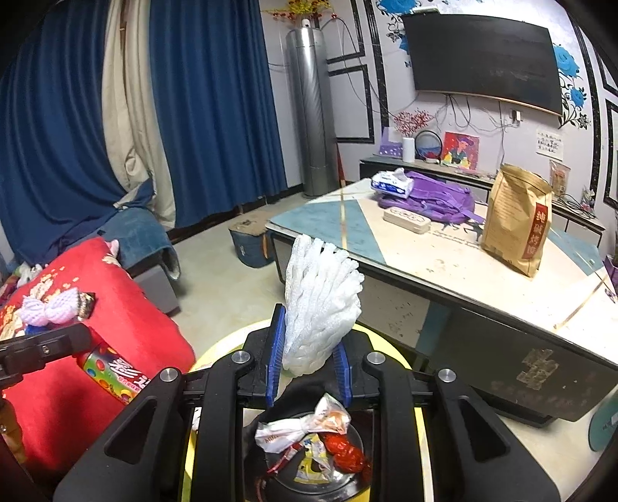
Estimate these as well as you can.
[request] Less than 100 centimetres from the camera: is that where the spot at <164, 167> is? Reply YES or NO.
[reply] NO
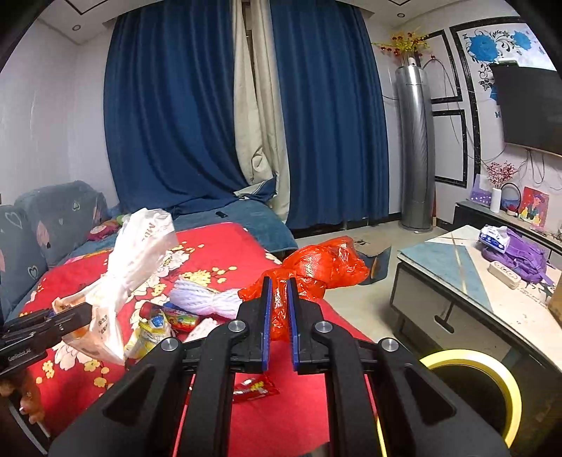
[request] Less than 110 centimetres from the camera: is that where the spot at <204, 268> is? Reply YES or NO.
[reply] YES
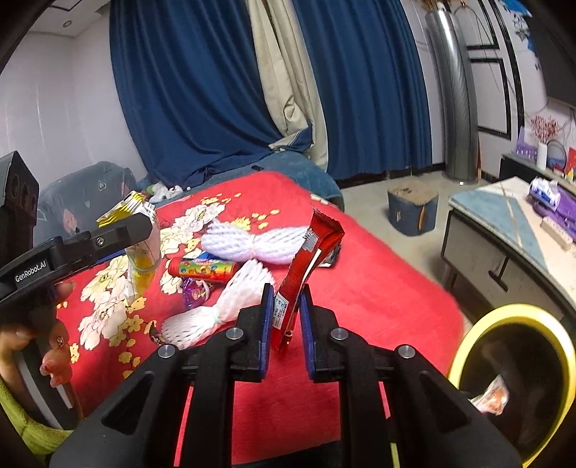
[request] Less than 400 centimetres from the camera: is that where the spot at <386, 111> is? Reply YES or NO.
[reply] YES
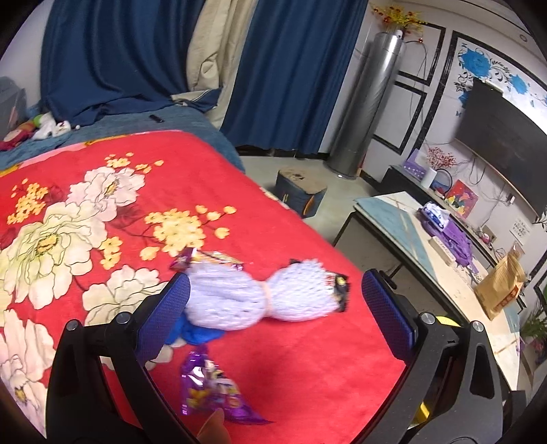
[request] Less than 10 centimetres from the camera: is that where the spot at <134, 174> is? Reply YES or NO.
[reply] NO
